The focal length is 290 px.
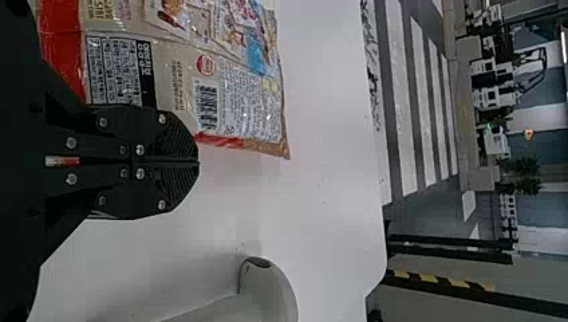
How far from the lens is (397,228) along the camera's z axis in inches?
110.09

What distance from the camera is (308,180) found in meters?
0.406

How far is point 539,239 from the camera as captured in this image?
1139.6 centimetres

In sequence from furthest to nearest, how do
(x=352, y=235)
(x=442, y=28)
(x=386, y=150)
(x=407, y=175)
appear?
(x=442, y=28) → (x=407, y=175) → (x=386, y=150) → (x=352, y=235)

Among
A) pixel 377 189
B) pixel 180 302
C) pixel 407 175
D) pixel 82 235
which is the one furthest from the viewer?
pixel 407 175

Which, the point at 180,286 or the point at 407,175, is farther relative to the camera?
the point at 407,175

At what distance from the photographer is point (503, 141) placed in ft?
25.124

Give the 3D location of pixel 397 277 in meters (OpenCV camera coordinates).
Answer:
(0.535, 0.578, 1.427)

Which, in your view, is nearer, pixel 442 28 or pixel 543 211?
pixel 442 28

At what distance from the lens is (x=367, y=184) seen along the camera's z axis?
0.553 metres

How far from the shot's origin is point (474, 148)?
6.599 meters

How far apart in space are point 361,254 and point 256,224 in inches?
10.51

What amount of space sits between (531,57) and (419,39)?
777.6 centimetres

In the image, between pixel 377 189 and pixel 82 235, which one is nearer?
pixel 82 235

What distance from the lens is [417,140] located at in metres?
3.546

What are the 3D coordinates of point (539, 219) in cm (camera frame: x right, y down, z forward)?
(992.4, 236.3, 1142.2)

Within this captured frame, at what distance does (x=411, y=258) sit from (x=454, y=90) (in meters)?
4.791

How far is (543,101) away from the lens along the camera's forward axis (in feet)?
35.837

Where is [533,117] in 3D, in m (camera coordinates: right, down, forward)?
(9.447, -1.630, 11.107)

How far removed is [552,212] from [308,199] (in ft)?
49.067

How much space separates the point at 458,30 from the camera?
228.54 inches

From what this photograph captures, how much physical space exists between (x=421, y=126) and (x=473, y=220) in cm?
444.3

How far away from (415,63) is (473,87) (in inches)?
208.99
